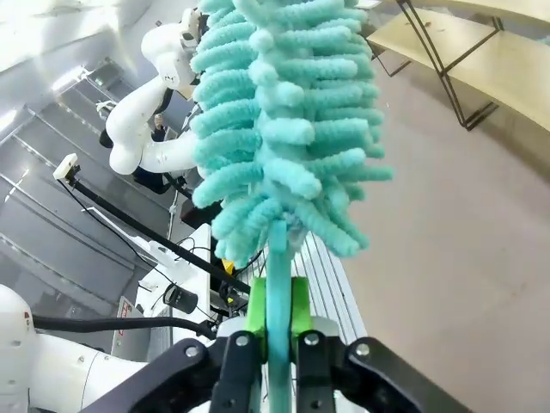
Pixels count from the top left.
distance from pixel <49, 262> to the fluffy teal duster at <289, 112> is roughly 371.3 centimeters
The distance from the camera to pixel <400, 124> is 77.3 centimeters.
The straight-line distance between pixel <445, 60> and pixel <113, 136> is 94.3 centimeters.
